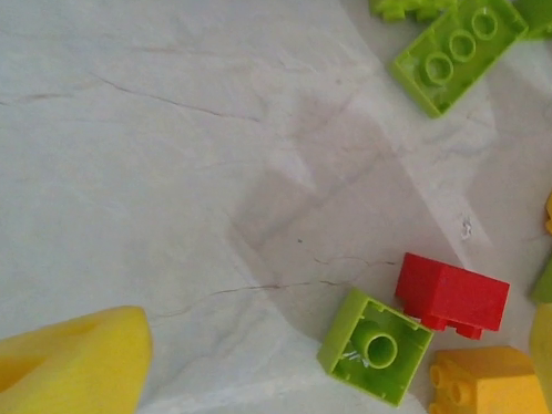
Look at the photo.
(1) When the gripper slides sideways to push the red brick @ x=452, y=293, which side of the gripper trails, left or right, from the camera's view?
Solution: left
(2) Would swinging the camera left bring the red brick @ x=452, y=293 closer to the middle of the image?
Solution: no
